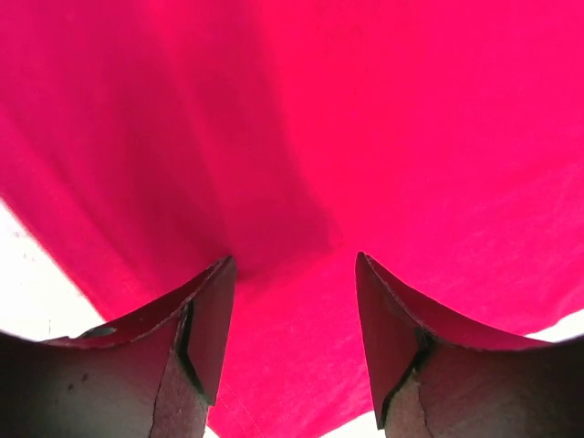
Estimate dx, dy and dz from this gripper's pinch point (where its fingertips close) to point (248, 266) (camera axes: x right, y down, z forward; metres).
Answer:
(-0.019, 0.001, 0.004)

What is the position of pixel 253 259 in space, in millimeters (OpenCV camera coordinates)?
(-19, 17, 152)

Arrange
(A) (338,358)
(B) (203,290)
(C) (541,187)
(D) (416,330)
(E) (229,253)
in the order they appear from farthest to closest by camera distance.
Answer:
(A) (338,358) > (C) (541,187) > (E) (229,253) > (B) (203,290) > (D) (416,330)

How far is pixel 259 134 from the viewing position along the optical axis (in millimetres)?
128

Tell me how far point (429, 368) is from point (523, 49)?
0.13 metres

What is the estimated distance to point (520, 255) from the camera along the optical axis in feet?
0.63

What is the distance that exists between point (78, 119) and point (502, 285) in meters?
0.22

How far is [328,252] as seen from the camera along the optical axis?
159 mm

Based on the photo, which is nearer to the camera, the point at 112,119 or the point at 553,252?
the point at 112,119

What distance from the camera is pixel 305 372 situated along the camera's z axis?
0.19 metres

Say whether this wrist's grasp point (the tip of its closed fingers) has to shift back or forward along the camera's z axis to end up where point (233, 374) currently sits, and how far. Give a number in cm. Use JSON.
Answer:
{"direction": "forward", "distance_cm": 3.2}

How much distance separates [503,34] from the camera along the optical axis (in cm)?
13.2

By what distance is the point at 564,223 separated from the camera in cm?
18.8

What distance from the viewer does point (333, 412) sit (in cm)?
21.7

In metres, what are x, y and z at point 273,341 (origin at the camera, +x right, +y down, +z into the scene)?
(-0.012, 0.060, 0.177)

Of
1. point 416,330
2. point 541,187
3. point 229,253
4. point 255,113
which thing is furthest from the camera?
point 541,187

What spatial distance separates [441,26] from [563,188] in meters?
0.11

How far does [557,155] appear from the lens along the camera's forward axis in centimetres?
16.5

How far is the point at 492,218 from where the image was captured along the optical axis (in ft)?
0.57

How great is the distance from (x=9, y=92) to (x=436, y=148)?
0.490ft

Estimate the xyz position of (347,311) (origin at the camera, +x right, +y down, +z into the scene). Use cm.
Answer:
(2.5, 4.6, 17.9)

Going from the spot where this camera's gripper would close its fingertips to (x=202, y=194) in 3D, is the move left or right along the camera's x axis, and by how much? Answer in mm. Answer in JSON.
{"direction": "left", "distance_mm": 34}

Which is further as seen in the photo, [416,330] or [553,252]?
[553,252]

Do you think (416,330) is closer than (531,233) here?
Yes

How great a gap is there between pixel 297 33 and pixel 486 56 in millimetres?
74

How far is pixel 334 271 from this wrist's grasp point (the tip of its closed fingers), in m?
0.03
